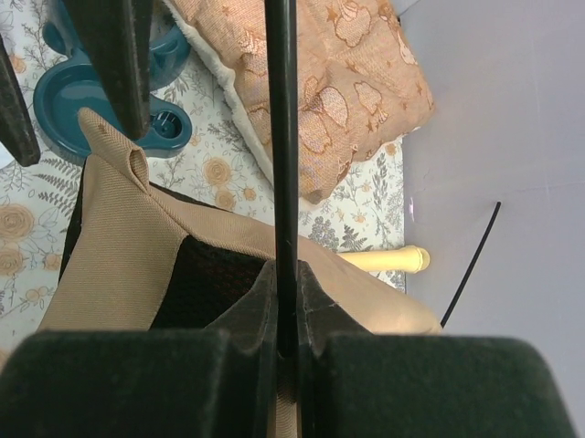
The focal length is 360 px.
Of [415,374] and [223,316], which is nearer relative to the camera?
[415,374]

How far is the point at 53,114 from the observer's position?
0.39 meters

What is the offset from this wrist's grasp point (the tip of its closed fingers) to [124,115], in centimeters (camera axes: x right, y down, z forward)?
(-7.2, -6.6, 0.6)

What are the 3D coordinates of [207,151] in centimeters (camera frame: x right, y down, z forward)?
(-11.7, -9.7, 48.9)

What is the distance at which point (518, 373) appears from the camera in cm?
3.2

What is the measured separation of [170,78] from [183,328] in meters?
0.40

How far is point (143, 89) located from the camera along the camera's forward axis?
147mm

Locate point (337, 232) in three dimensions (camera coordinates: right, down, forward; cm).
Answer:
(7.4, 1.5, 59.0)

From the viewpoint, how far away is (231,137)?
51.1 cm

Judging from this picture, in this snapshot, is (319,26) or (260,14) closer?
(260,14)

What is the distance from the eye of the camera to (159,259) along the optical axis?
0.15 metres

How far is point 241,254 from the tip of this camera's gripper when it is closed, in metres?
0.02

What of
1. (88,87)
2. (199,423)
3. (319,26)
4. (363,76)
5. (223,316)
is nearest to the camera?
(199,423)

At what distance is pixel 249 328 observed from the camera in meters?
0.08

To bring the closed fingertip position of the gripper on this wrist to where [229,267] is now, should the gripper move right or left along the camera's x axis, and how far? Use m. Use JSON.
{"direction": "left", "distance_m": 0.024}

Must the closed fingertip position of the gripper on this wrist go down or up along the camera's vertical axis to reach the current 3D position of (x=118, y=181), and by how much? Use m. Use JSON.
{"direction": "up", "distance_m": 0.037}

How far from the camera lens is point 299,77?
0.45 metres

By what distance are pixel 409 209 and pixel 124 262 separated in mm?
606

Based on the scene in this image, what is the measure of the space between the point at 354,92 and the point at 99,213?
0.42 metres

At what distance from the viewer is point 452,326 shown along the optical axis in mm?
600

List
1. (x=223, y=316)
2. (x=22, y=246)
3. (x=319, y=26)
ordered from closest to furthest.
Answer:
(x=223, y=316)
(x=22, y=246)
(x=319, y=26)

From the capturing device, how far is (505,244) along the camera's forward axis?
536mm

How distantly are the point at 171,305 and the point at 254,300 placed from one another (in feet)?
0.23

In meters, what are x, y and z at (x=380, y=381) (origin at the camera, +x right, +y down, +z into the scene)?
(0.008, 0.014, 0.031)

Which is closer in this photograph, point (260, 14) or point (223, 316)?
point (223, 316)

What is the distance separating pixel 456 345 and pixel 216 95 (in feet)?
1.72

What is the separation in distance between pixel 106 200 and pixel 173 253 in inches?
1.46
